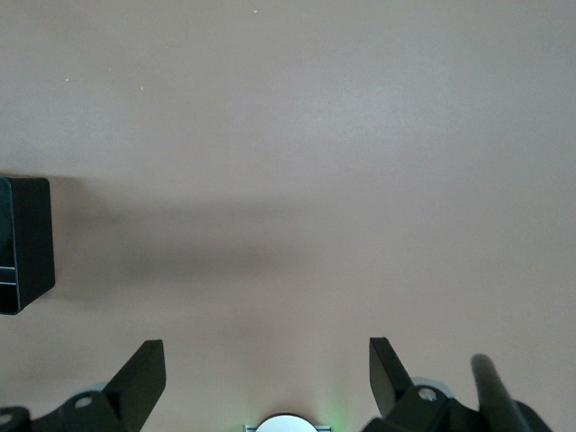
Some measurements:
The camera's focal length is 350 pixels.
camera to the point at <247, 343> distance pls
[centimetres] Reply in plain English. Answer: Roughly 71.4cm from the viewpoint.
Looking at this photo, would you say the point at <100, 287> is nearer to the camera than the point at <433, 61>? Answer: no
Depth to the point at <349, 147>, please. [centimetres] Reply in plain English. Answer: Estimated at 63.1cm.
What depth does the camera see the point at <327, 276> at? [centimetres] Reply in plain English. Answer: 67.9cm, roughly.
